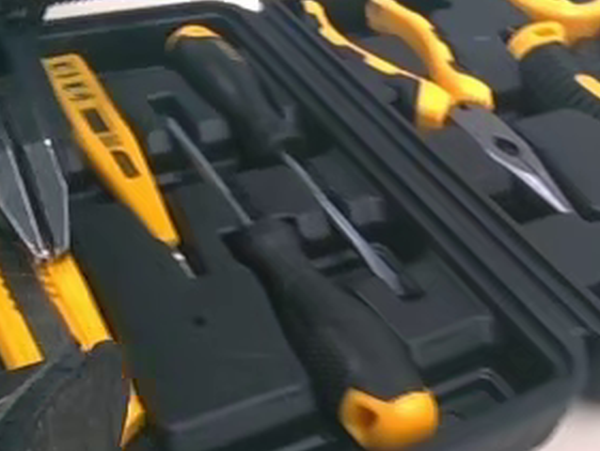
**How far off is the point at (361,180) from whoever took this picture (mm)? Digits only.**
274

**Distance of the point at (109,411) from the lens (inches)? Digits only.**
3.9

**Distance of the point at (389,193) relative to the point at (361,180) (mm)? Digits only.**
12

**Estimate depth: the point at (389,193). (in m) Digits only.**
0.268

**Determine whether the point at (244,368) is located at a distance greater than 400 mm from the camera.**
No

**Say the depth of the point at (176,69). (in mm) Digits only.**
323

